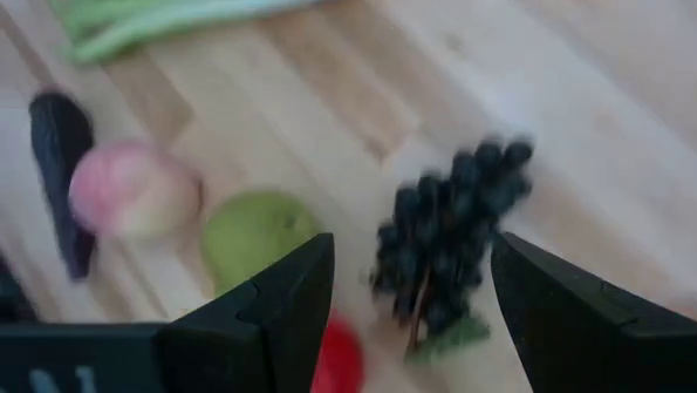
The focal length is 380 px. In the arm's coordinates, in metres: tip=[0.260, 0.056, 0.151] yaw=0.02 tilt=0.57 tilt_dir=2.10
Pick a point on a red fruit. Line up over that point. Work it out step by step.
Red fruit: at (340, 371)
Spot straight below the gripper: (462, 239)
Error right in the picture ≈ -0.069 m
Error up in the picture ≈ -0.076 m
Picture right, in the arm's axes = (cos(yaw), sin(yaw)) = (cos(0.02), sin(0.02)) = (1.000, 0.020)
Picture up, in the arm's axes = (-sin(yaw), cos(yaw)) = (-0.020, 1.000)
Move = error right × picture right + error up × picture up = -0.069 × (1.000, 0.020) + (-0.076) × (-0.020, 1.000) = (-0.067, -0.077) m
Target = tip + move = (0.260, 0.056) + (-0.067, -0.077) = (0.193, -0.021) m
Length of the move = √((-0.067)² + (-0.077)²) = 0.102 m
Lined up before the move (within 0.02 m)? 0.102 ≥ 0.02, so no
